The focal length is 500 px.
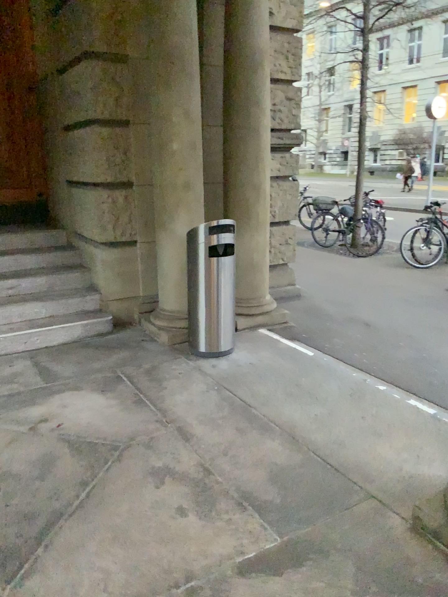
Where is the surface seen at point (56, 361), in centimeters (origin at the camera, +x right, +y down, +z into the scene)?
(-125, 52, 369)

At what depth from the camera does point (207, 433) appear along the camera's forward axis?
271cm

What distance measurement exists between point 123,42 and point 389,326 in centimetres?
354

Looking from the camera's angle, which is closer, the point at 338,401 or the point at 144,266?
the point at 338,401

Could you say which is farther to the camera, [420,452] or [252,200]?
[252,200]

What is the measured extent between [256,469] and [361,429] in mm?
703

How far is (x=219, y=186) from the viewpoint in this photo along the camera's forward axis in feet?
13.8

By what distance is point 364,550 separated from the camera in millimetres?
1878

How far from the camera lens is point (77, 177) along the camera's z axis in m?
4.28

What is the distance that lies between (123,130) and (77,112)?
415 millimetres

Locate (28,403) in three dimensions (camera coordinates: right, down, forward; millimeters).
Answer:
(-1205, 690, 3061)

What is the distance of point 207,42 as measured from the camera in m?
3.92

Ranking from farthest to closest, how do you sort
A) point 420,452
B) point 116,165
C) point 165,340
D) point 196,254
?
1. point 116,165
2. point 165,340
3. point 196,254
4. point 420,452

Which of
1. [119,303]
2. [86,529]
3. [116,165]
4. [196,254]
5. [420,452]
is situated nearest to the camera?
[86,529]

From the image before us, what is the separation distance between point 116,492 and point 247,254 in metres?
2.57

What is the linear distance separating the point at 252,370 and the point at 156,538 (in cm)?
169

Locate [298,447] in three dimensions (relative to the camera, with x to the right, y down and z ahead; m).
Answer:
(0.39, 0.81, 2.56)

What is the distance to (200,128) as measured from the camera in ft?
12.9

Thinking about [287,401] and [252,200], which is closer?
[287,401]

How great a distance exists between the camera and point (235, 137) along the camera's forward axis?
13.7 ft

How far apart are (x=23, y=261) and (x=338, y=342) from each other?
3.08 m

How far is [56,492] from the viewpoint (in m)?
2.23

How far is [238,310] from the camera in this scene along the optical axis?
4527 millimetres
